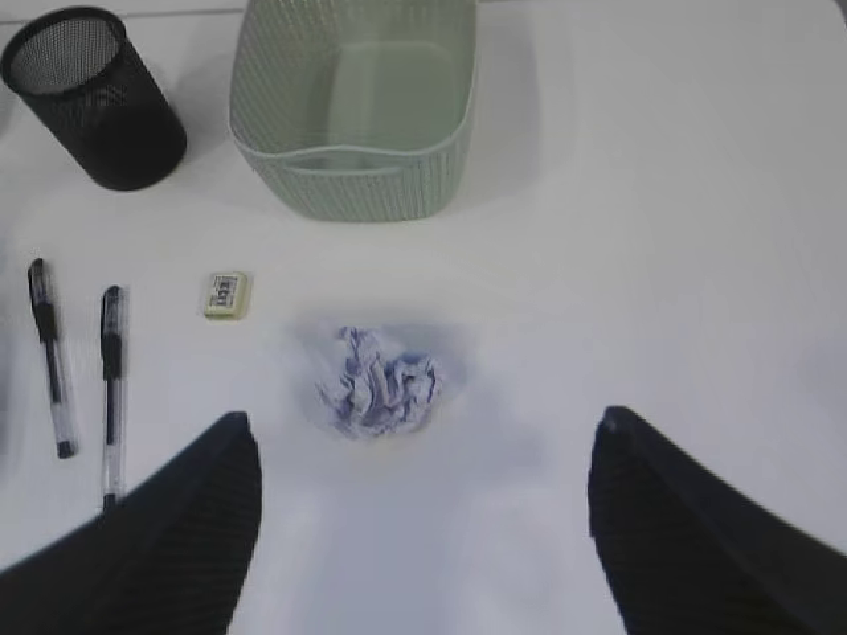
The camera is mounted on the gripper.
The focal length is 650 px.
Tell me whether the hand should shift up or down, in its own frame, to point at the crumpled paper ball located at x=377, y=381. Down.
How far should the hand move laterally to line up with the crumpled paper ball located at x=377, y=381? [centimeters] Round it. 2 centimetres to the left.
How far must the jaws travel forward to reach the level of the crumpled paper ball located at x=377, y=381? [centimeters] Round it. 21 centimetres.
